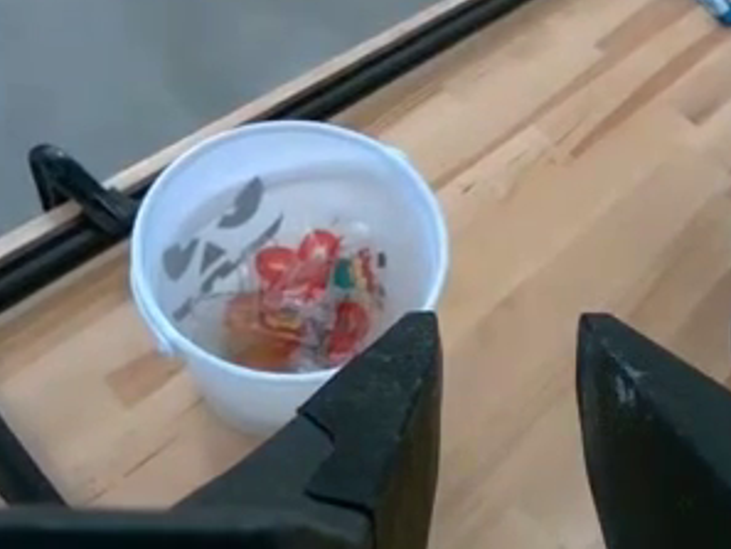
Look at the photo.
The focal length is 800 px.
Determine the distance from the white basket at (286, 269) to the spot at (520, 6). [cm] 37.0
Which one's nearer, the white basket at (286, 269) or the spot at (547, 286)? white basket at (286, 269)
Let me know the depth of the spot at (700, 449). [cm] 6.7
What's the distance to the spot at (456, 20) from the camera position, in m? 0.636
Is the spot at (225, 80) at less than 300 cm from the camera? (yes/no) Yes.
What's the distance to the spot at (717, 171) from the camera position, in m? 0.593
